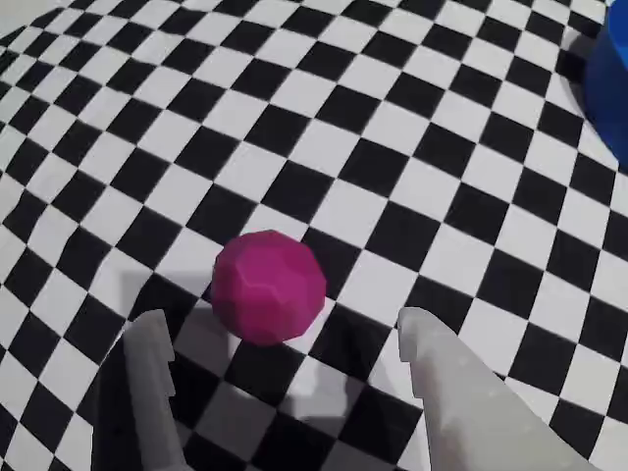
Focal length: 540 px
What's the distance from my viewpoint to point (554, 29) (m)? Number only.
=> 0.237
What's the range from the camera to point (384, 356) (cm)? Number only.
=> 16.5
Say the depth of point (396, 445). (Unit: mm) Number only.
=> 152
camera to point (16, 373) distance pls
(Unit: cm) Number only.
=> 15.7
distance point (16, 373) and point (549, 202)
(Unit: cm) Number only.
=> 21.4
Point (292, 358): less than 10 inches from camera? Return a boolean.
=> True
